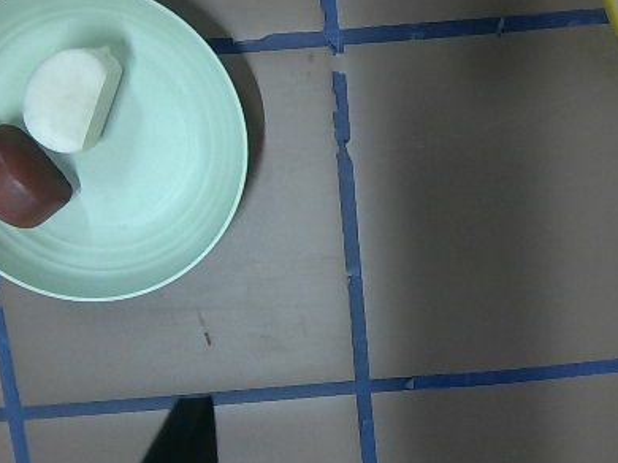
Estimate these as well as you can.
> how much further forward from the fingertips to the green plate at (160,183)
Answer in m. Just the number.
0.318
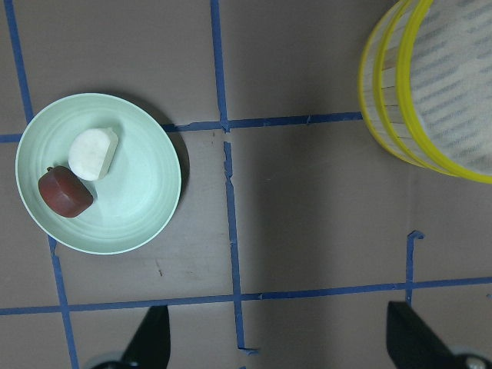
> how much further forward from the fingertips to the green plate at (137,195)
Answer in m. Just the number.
0.306
